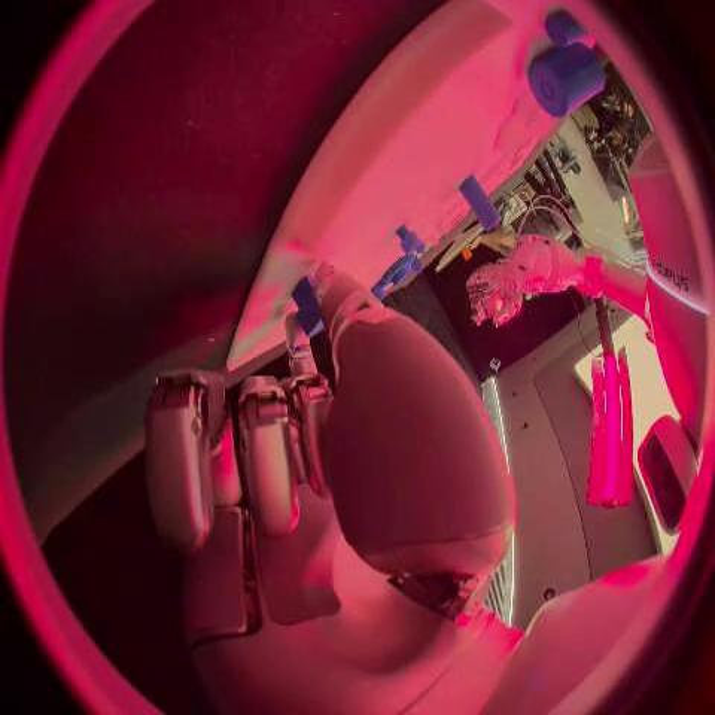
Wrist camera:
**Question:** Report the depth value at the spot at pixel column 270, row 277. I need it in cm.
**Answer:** 9.7

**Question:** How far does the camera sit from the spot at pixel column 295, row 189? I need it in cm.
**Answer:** 6.8

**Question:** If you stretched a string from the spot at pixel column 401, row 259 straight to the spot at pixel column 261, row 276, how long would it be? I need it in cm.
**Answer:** 21.2

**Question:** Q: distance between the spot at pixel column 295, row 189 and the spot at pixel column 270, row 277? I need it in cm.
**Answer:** 4.1

